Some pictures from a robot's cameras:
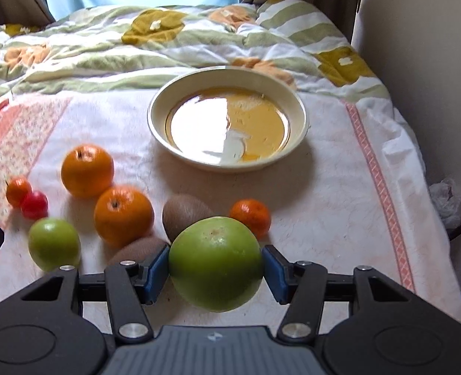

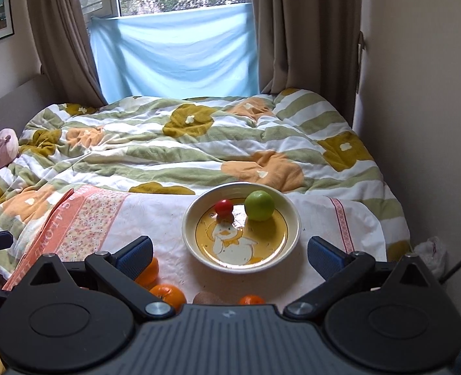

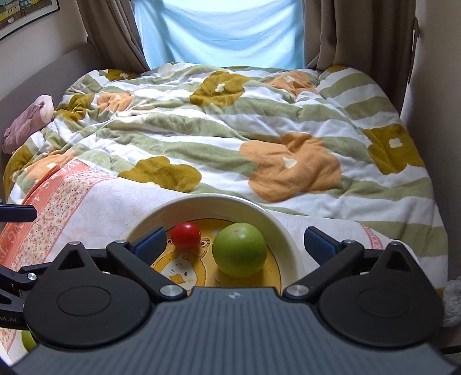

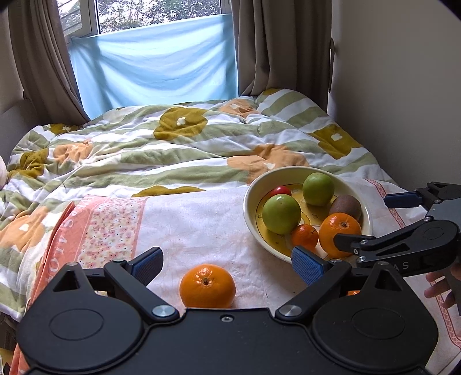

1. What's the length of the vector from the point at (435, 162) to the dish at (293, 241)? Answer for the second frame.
72.2 centimeters
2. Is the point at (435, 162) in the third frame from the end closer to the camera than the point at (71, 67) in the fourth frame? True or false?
true
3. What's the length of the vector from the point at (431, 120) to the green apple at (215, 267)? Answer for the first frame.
97.3 centimeters
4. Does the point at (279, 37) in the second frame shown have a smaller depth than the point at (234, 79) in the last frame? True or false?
true
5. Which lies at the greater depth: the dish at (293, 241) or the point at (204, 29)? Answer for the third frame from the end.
the point at (204, 29)
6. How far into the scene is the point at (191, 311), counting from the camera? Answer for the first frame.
22.0 centimeters
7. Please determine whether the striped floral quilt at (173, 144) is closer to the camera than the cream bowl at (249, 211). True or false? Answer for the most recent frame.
false
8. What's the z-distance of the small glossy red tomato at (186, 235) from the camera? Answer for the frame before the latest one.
21.9 centimeters
